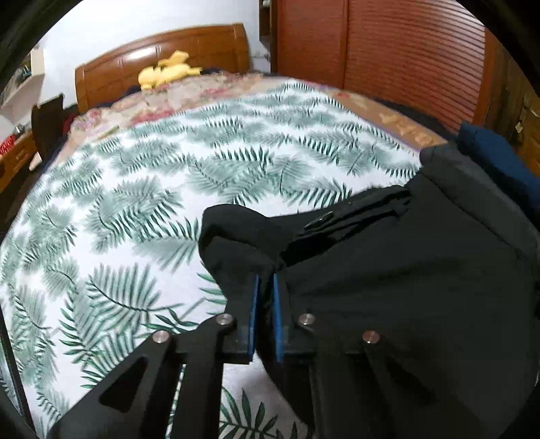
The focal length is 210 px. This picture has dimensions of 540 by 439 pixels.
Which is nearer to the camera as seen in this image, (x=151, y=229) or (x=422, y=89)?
(x=151, y=229)

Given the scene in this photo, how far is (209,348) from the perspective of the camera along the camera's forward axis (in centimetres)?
6.2

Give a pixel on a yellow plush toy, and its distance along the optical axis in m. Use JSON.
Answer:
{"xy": [168, 69], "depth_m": 1.030}

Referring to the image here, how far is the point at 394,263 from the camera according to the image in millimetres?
128

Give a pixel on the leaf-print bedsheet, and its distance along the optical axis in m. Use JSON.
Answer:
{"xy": [135, 202], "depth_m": 0.289}

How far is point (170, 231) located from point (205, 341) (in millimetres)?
209

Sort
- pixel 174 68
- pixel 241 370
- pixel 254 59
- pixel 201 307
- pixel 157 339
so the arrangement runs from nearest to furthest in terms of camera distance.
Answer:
pixel 157 339 < pixel 241 370 < pixel 201 307 < pixel 174 68 < pixel 254 59

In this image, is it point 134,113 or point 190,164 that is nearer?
point 190,164

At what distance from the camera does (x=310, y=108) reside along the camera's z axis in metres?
0.546

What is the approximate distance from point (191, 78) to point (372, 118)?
3.976ft

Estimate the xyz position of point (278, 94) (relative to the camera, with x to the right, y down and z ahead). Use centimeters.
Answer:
(3.7, -49.8, 67.9)

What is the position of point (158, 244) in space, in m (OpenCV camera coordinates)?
(-0.136, 0.025, 0.230)

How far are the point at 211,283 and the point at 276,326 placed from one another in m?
0.132

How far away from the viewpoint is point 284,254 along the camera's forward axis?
0.148 metres

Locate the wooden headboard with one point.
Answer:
(161, 54)

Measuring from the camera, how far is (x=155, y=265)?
0.209 meters

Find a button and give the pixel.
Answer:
(318, 220)

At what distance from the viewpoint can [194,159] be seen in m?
0.371

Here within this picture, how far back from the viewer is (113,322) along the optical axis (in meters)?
0.154

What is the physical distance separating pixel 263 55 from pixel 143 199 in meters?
1.933

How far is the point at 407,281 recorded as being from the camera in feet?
0.399

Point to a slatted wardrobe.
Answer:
[405, 57]
